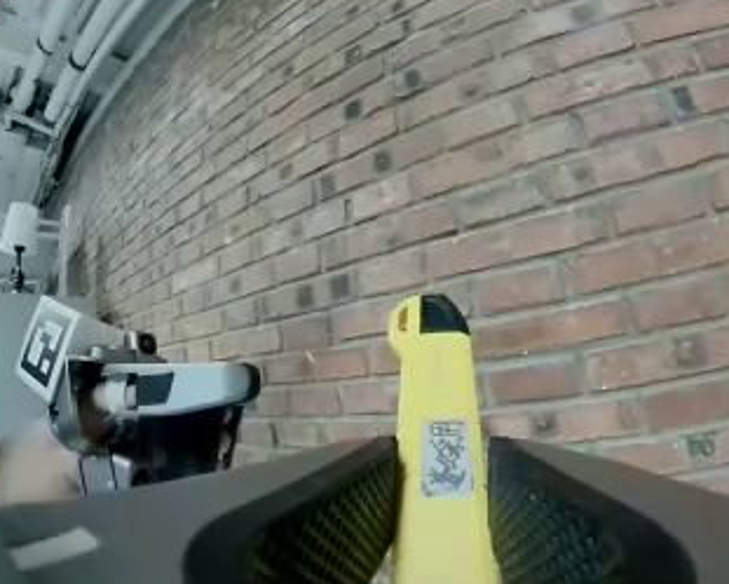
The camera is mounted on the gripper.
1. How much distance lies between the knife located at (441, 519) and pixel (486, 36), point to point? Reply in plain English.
Approximately 22.6 inches.
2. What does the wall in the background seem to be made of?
It seems to be made of reddish bricks with mortar between them.
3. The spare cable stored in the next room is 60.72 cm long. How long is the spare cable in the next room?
60.72 cm
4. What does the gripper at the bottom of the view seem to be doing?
Holding up a yellow tool
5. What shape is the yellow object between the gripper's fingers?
It is long and narrow, with a small loop sticking out near its dark tip.
